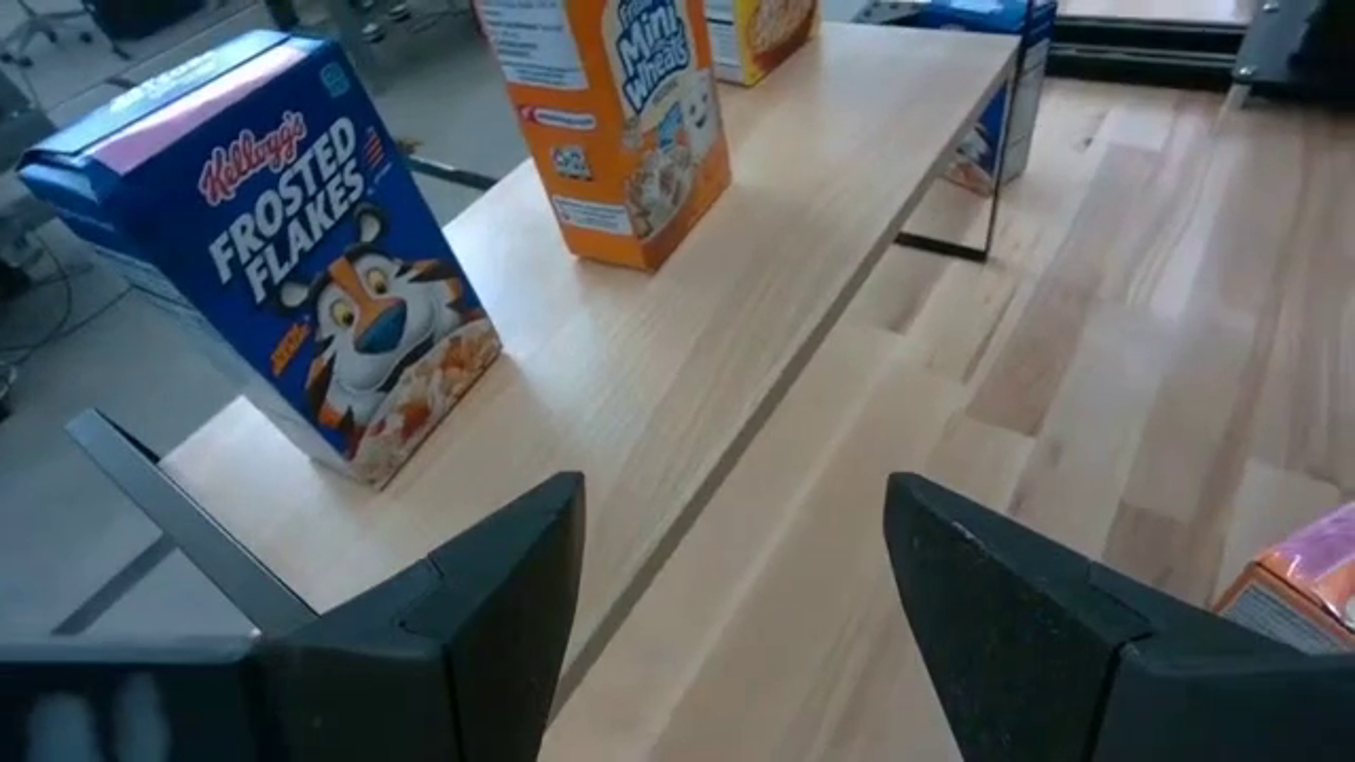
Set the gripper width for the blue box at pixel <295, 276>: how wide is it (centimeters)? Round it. The blue box at pixel <295, 276>: about 7 cm.
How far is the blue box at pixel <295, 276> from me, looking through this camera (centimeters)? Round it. 18 cm or so.
